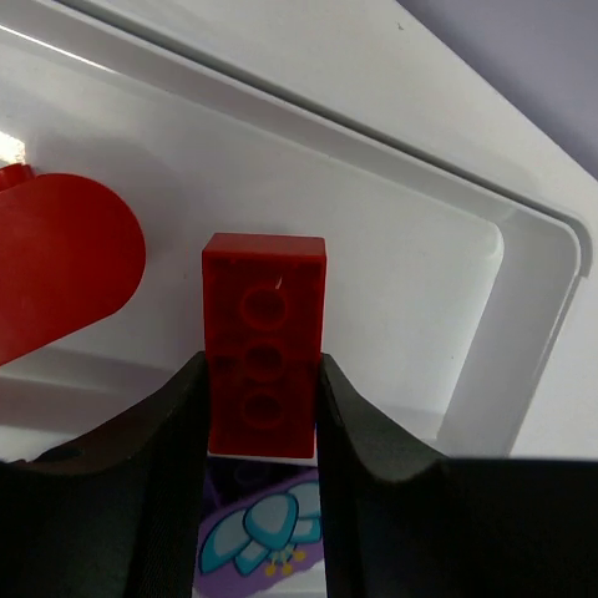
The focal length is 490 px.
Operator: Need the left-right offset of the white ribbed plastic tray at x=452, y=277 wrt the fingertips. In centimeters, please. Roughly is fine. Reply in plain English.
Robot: Roughly 7cm to the right for the white ribbed plastic tray at x=452, y=277.
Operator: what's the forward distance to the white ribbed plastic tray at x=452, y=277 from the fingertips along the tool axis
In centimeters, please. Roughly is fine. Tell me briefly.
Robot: 5cm or so.
